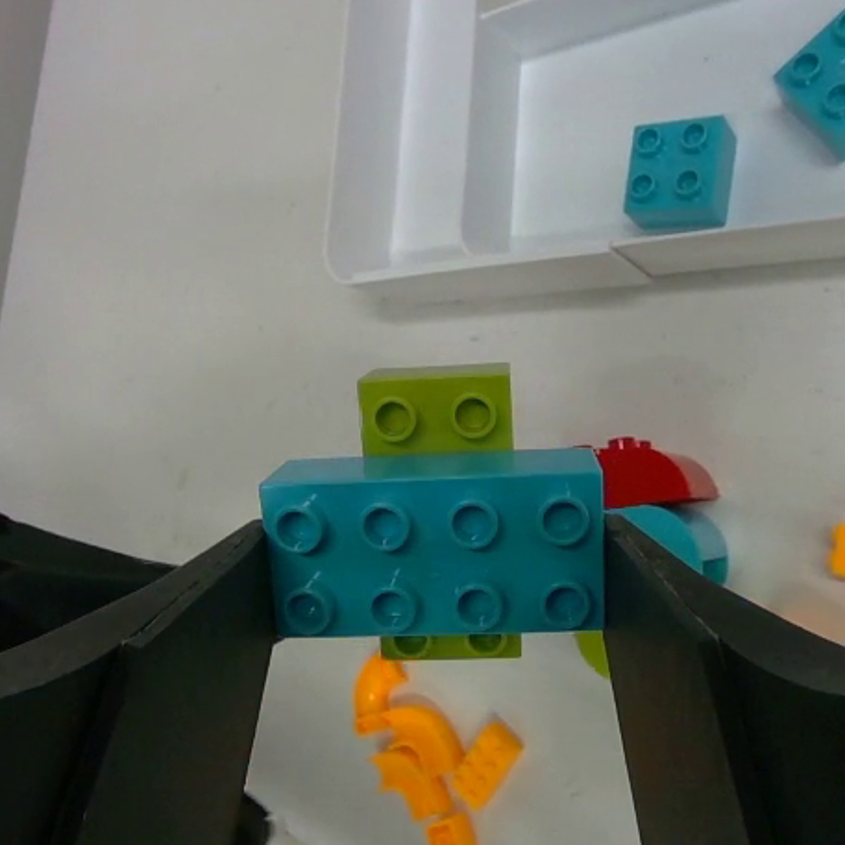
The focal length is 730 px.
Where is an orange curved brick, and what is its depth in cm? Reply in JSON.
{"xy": [422, 729], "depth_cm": 31.2}
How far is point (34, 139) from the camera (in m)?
0.582
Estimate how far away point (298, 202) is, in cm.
39.3
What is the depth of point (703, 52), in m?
0.265
